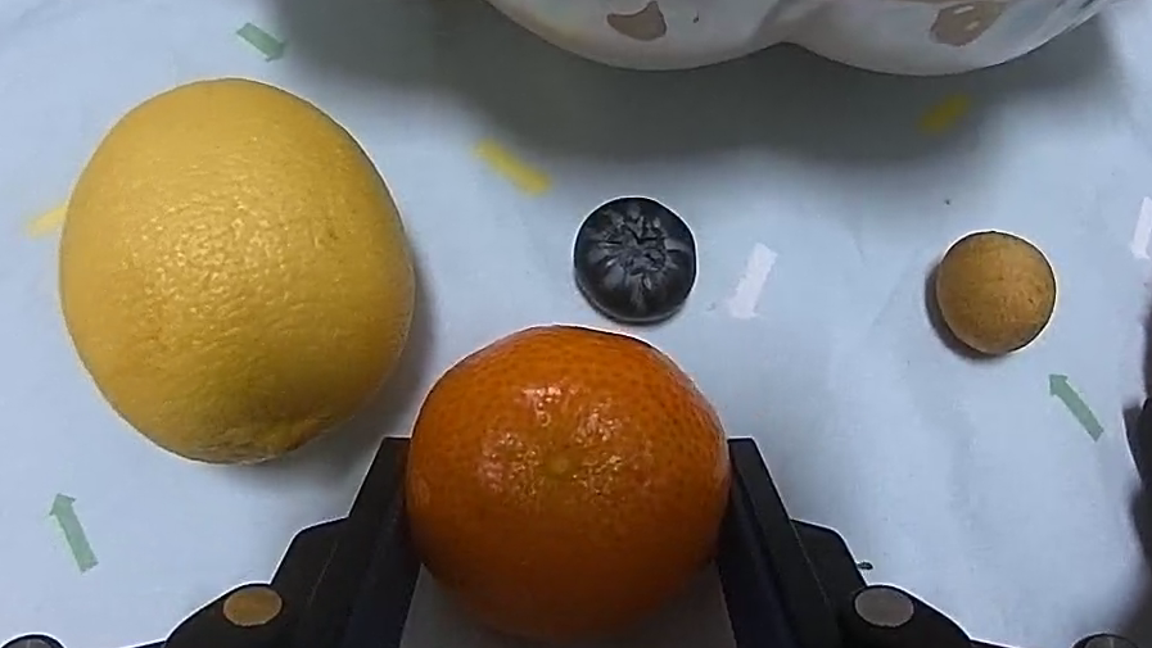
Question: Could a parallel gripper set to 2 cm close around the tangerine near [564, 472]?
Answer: No

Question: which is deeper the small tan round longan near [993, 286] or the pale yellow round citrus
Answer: The small tan round longan

